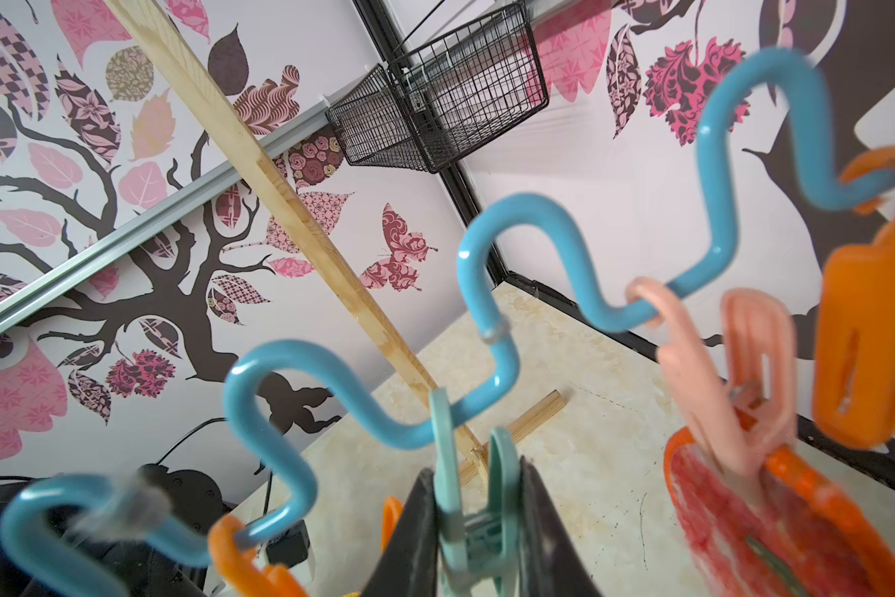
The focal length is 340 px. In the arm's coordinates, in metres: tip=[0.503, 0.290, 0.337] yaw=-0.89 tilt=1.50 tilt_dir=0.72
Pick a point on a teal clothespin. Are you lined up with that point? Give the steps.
Teal clothespin: at (473, 526)
Going straight down, the gripper lands at: (476, 487)
Offset right in the picture ≈ 0.000 m
Offset up in the picture ≈ -0.010 m
Picture right, in the arm's axes = (cos(yaw), sin(yaw)) = (cos(-0.89), sin(-0.89)) = (0.629, -0.777)
Picture up, in the arm's axes = (-sin(yaw), cos(yaw)) = (0.777, 0.629)
Move = offset right × picture right + offset up × picture up = 0.000 × (0.629, -0.777) + (-0.010) × (0.777, 0.629) = (-0.008, -0.006) m
Target = tip + move = (0.503, 0.290) + (-0.008, -0.006) = (0.495, 0.284) m
Distance to move = √((-0.008)² + (-0.006)²) = 0.010 m
Lined up (within 0.02 m)? 0.010 < 0.02, so yes
